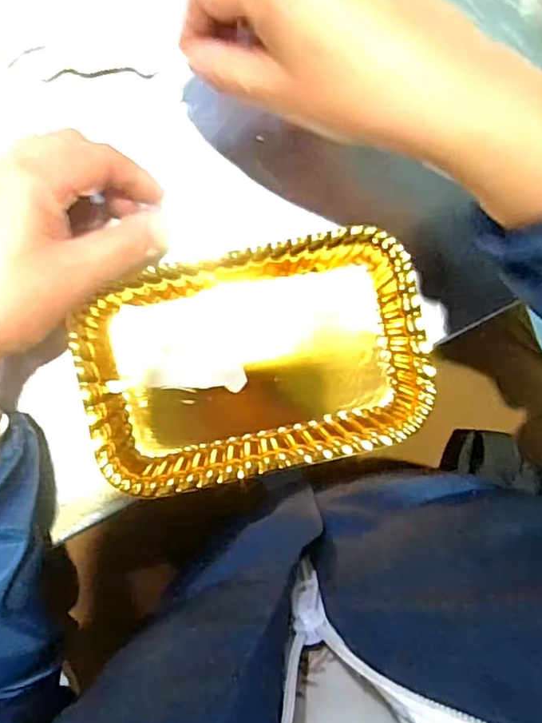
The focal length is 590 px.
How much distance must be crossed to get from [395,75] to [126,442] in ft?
0.745

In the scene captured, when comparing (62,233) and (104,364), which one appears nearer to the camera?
(62,233)

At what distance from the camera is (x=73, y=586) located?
38.3cm

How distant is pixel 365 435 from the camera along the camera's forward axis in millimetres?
339

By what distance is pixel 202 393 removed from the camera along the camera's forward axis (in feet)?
1.111

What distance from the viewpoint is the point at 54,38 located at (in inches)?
12.96

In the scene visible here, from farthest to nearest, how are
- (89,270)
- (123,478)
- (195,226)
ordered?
(195,226) > (123,478) > (89,270)

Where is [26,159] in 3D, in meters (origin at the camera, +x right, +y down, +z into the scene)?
(-0.103, -0.085, 0.246)

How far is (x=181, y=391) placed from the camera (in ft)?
1.099

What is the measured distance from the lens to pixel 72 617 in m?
0.384

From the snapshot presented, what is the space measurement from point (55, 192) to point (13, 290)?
0.159 ft

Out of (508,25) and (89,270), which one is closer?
(89,270)

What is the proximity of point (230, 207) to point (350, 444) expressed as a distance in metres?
0.157

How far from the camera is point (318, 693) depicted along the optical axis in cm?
18.7

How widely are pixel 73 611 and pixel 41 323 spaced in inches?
8.94

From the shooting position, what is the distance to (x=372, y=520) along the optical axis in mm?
270

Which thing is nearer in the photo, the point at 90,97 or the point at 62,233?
the point at 62,233

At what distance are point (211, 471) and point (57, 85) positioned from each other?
0.234 meters

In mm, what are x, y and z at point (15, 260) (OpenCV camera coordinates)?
(-105, -42, 240)

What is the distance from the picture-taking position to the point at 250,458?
329 millimetres

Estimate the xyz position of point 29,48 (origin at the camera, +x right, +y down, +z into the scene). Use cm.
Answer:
(-13.6, -17.6, 32.9)

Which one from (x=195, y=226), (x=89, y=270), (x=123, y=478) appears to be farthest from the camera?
(x=195, y=226)

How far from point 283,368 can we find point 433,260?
17.4cm
